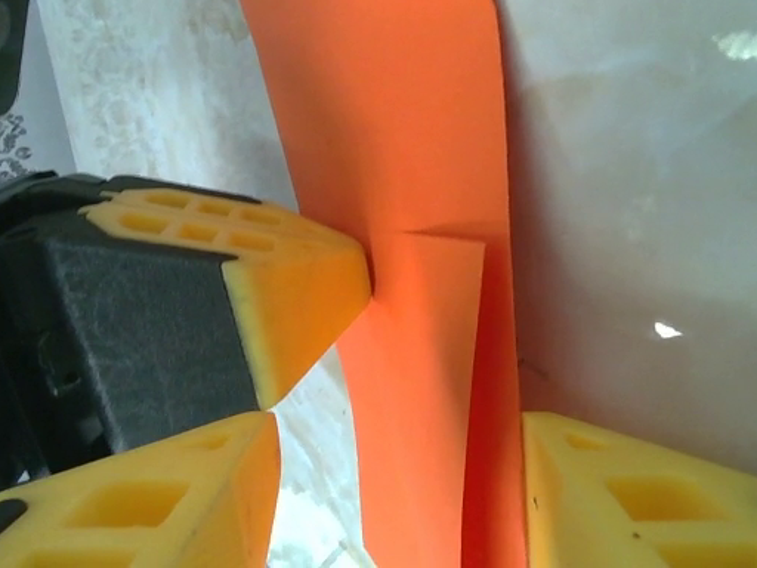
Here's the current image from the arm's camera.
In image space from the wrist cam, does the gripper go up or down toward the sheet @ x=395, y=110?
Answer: Up, in the camera frame.
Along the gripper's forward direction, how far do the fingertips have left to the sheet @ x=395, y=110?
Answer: Approx. 1.8 inches.
